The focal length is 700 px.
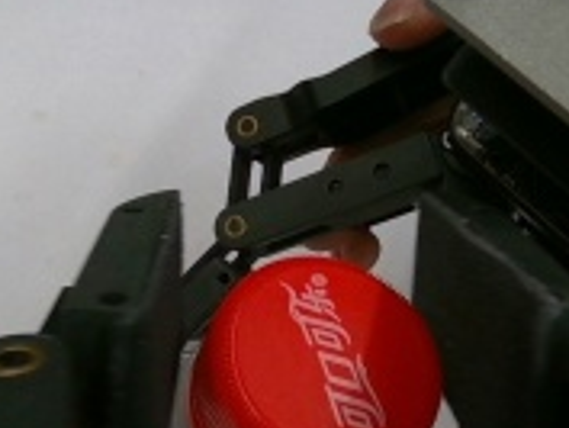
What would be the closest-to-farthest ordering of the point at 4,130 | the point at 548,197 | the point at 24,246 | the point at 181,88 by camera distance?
the point at 548,197, the point at 24,246, the point at 4,130, the point at 181,88

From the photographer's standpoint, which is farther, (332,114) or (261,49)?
(261,49)

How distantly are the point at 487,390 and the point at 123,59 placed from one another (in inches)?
11.98

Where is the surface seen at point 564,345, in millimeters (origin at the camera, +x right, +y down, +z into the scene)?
(30, 14, 76)

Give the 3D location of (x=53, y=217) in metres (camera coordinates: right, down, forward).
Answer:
(-0.099, 0.001, 0.293)

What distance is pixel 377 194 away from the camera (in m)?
0.145

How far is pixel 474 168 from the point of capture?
0.139 meters

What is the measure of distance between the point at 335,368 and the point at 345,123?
0.078 metres

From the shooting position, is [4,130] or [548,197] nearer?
[548,197]

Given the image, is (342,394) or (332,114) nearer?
(342,394)

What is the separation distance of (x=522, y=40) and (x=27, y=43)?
0.306 metres

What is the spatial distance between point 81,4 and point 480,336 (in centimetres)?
33.3

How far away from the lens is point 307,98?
0.488ft

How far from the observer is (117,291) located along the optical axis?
79 millimetres

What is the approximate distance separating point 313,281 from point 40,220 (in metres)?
0.227

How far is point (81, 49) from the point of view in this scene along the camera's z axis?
35.0 cm

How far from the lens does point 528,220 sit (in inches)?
5.28

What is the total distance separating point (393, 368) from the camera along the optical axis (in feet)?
0.284

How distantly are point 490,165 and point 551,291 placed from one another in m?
0.061

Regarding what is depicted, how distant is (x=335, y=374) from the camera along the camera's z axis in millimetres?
84

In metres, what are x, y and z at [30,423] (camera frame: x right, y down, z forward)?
(-0.023, 0.019, 0.061)

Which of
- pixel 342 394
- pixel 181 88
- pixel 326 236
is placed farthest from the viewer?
pixel 181 88

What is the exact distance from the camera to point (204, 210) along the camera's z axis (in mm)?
316
